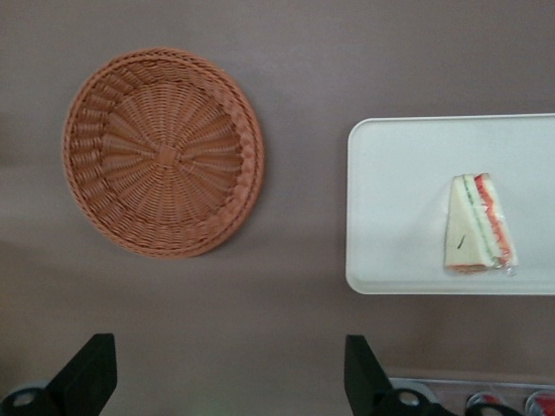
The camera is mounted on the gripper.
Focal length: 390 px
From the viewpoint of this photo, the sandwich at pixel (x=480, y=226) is 525mm away.
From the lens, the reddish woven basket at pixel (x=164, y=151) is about 577mm away.
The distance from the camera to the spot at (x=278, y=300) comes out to 627mm.
